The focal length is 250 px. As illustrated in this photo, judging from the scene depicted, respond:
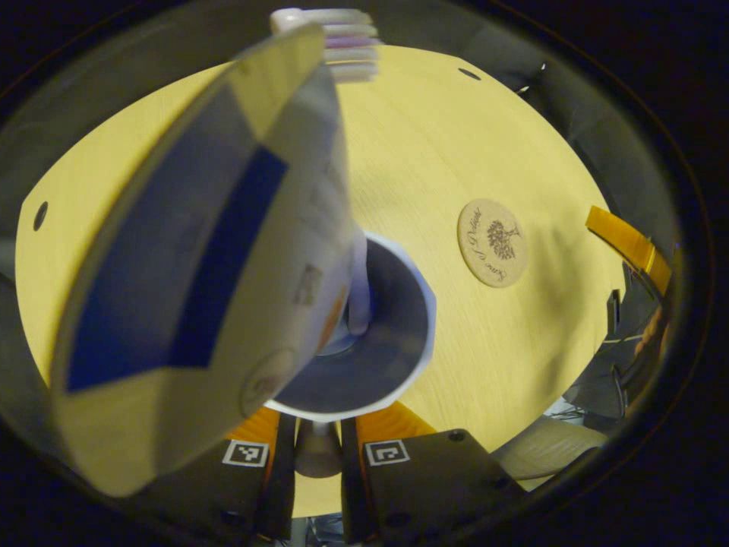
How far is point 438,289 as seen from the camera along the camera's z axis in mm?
202

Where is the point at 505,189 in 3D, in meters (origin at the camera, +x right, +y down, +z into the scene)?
(0.177, -0.112, 0.240)

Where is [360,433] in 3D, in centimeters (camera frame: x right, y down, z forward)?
(0.2, 7.4, 7.9)

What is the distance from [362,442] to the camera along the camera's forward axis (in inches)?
2.86

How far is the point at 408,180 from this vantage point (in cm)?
21.1

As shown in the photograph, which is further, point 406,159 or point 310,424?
point 406,159

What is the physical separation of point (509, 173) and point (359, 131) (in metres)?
0.200

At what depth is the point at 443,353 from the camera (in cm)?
19.7

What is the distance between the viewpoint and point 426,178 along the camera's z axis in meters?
0.216

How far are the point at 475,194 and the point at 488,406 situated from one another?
25.7 cm

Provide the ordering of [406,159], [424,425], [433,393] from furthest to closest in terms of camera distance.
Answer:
[406,159] → [433,393] → [424,425]

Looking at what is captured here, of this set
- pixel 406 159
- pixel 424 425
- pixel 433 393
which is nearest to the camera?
pixel 424 425

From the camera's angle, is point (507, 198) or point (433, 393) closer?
point (433, 393)

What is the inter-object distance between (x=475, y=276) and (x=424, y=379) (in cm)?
11.5

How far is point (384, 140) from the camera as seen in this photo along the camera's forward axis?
0.700 feet

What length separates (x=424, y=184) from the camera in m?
0.214

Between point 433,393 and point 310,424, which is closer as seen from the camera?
point 310,424

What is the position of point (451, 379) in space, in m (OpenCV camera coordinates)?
(0.086, 0.110, 0.196)

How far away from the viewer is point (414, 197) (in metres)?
0.209

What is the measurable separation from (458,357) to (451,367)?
1.2 centimetres

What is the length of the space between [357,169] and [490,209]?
0.479 feet

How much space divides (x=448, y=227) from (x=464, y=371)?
153 mm

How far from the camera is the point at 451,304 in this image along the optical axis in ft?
0.667
